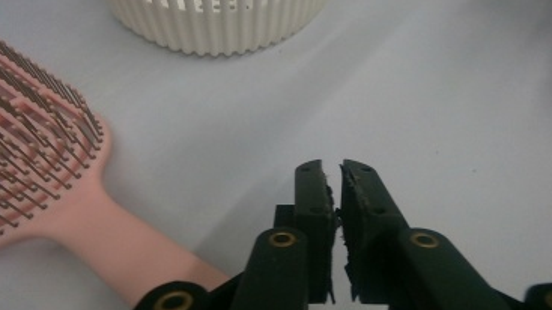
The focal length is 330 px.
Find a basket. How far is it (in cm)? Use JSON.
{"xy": [212, 17], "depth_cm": 15.5}
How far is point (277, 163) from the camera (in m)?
0.157
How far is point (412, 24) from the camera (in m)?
0.221
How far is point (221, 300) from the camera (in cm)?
6.3
